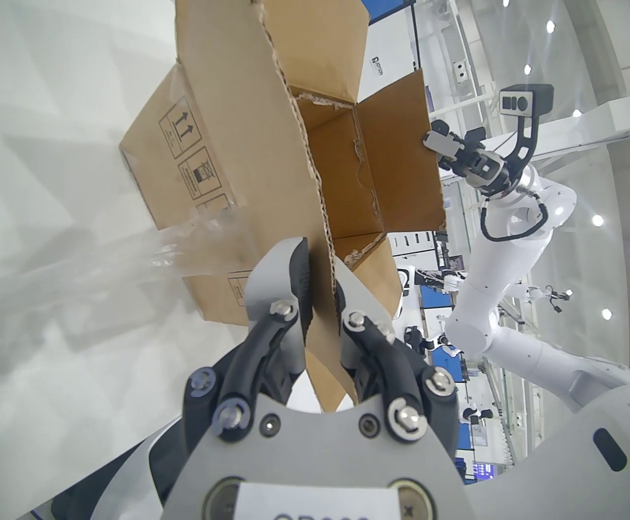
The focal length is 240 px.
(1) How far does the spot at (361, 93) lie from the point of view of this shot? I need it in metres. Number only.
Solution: 3.457
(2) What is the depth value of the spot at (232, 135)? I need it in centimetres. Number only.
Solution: 13.2
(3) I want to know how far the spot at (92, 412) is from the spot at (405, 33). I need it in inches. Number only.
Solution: 145.9
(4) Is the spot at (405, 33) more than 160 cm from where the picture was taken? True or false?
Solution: true
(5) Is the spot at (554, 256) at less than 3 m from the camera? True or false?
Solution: false
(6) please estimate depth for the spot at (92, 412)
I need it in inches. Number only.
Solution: 7.9
